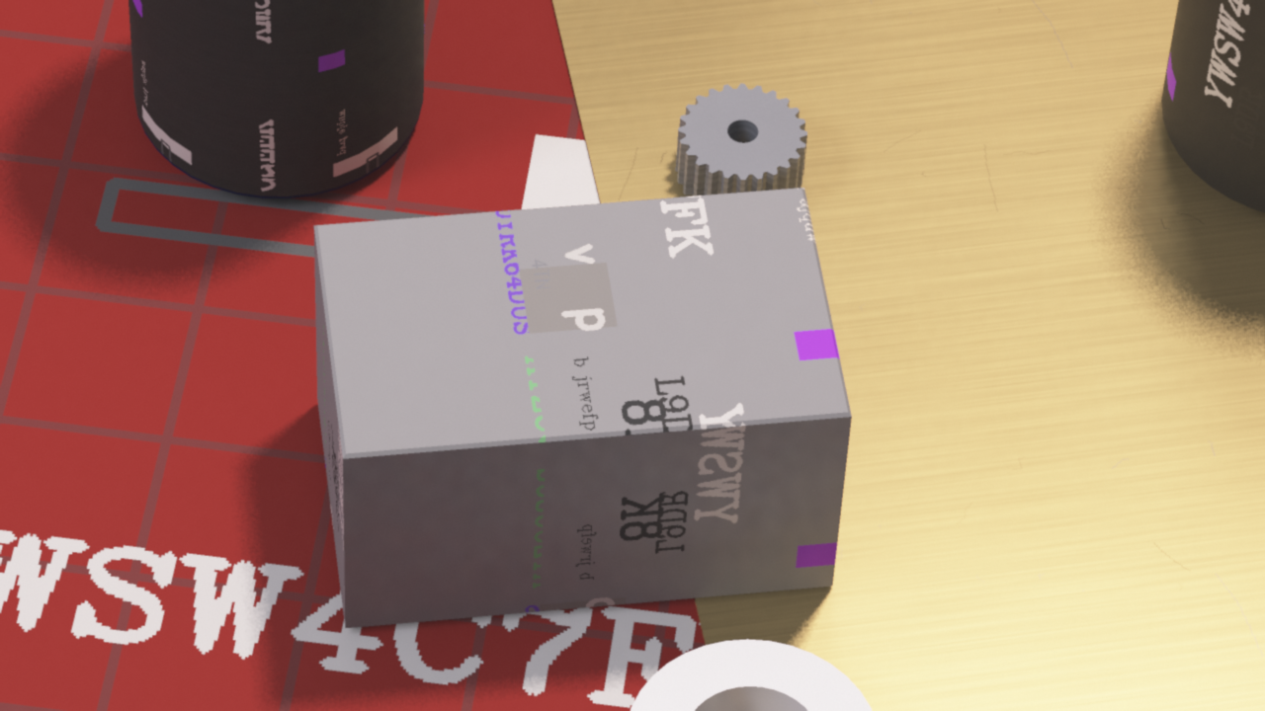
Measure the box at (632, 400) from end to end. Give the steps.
Real size: about 12.5 cm
Endpoints: (322, 427), (844, 382)
Apparent size = sqrt((844 - 322)^2 + (427 - 382)^2) = 524 px
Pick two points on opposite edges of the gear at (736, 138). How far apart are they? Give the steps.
Real size: about 3.3 cm
Endpoints: (677, 143), (807, 133)
Apparent size = sqrt((807 - 677)^2 + (143 - 133)^2) = 130 px
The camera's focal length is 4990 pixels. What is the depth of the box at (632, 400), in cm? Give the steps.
Distance = focal length * real size / apparent size = 4990 * 12.5 / 524 = 119.0 cm
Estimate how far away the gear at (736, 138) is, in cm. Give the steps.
Distance = focal length * real size / apparent size = 4990 * 3.3 / 130 = 126.7 cm
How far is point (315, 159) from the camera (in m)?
1.25
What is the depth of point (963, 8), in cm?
131.0
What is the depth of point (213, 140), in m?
1.24
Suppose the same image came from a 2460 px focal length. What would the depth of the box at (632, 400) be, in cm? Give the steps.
Distance = focal length * real size / apparent size = 2460 * 12.5 / 524 = 58.7 cm
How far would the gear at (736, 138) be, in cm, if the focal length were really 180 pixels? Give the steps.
Distance = focal length * real size / apparent size = 180 * 3.3 / 130 = 4.6 cm
